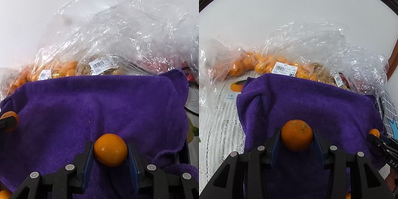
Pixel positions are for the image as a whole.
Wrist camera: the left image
How wide is the glossy orange fruit at [110, 150], for grasping purposes? Round it. -> 3 centimeters
Camera-to-glossy orange fruit at [110, 150] range? Round it. -> 10 centimeters
